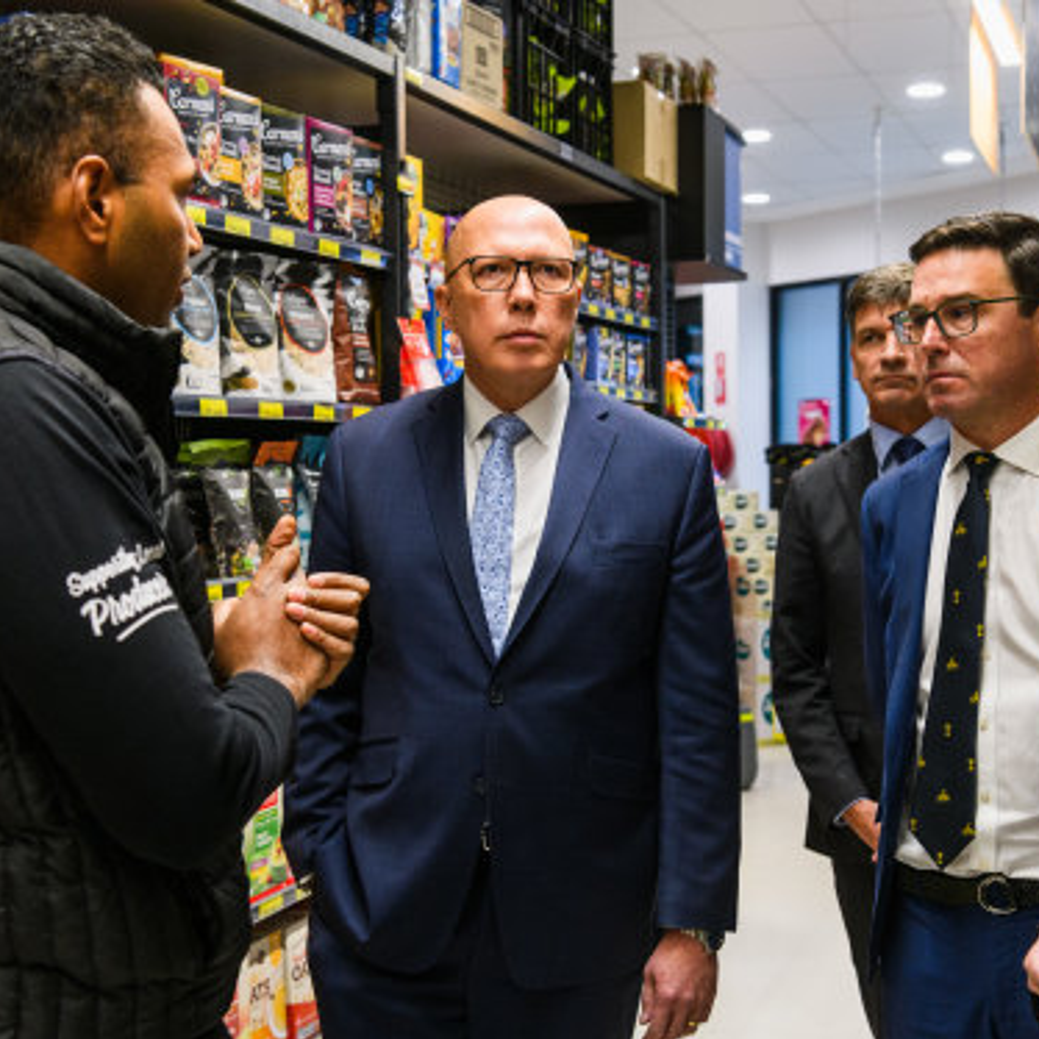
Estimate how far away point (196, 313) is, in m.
2.742
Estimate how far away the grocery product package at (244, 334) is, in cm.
289.3
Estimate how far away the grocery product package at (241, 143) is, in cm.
279.5
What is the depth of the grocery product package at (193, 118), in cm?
265.0
